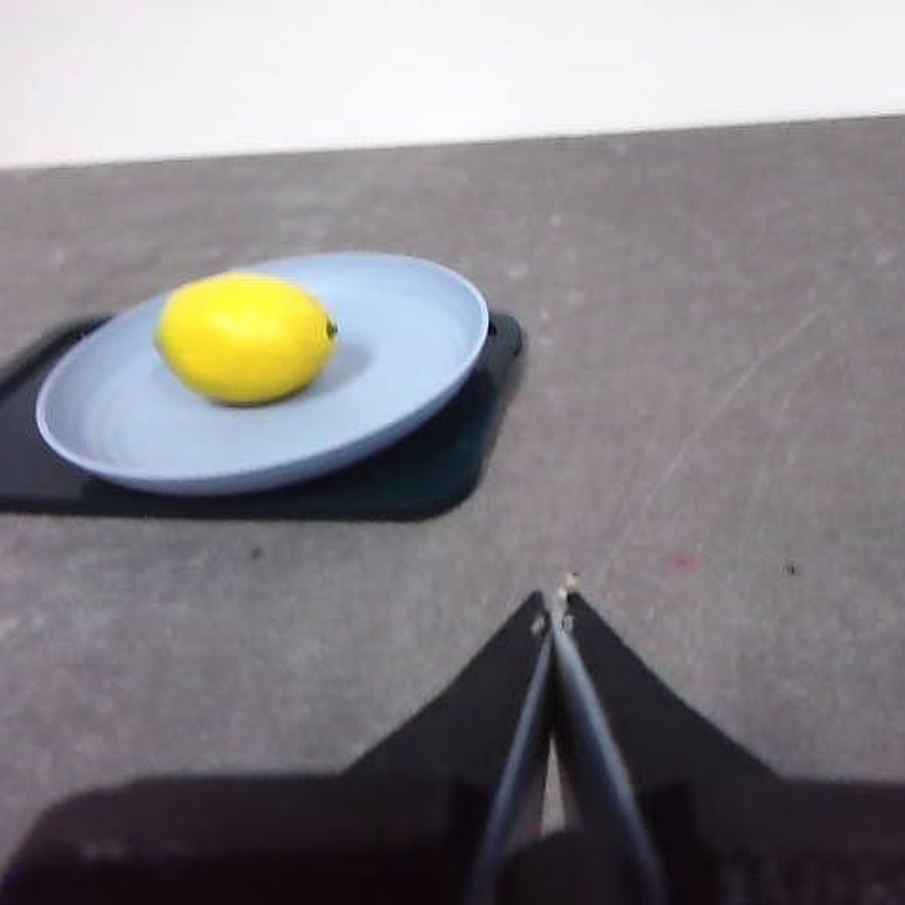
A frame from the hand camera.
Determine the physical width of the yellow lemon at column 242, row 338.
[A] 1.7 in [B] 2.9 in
B
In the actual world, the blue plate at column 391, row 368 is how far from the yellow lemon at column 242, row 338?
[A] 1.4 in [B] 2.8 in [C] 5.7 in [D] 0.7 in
B
